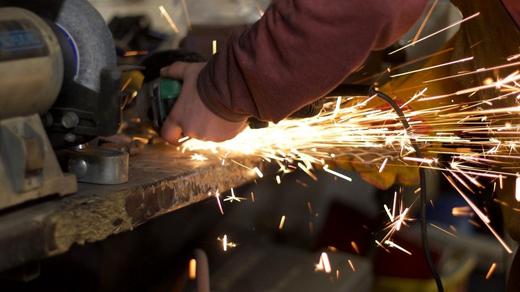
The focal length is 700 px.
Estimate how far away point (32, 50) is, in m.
0.684
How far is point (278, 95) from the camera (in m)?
0.788
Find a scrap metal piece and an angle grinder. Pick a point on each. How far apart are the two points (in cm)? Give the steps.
Scrap metal piece: at (96, 165), depth ≈ 75.8 cm
Angle grinder: at (170, 92), depth ≈ 90.7 cm
Offset across the image ≈ 10.9 cm
Depth offset = 90.7 - 75.8 = 14.9 cm
Distance = √(offset across the image² + depth offset²) = √(10.9² + 14.9²) = 18.5 cm
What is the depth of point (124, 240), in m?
0.940
